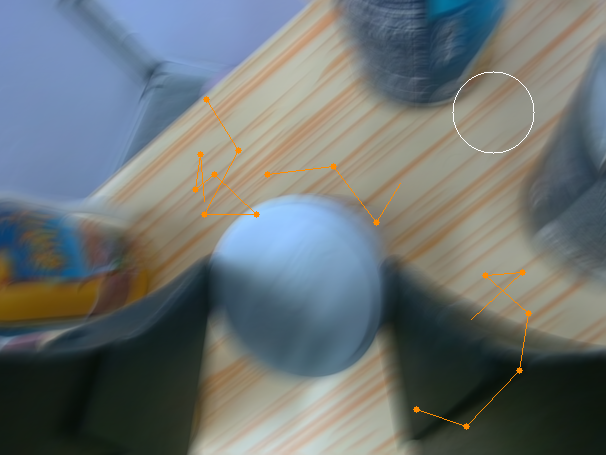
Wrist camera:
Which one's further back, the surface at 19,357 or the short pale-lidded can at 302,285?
the short pale-lidded can at 302,285
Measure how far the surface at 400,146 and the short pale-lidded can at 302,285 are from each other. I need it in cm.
about 13.4 centimeters
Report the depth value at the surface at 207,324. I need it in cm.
about 12.8 centimeters
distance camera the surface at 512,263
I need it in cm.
about 19.3 centimeters
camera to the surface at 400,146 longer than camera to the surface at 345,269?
yes
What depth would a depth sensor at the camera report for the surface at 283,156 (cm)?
about 24.7 centimeters
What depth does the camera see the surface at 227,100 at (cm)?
about 26.2 centimeters
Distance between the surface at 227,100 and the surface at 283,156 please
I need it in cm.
about 6.1 centimeters
